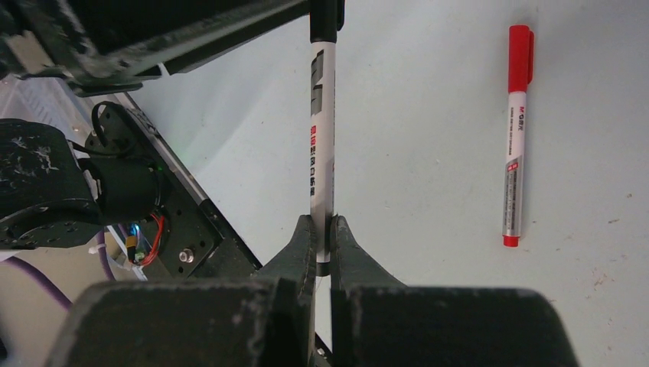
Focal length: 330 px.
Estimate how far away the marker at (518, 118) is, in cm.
21.1
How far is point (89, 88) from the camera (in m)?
0.11
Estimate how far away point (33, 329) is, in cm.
43.9
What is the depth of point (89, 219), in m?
0.25
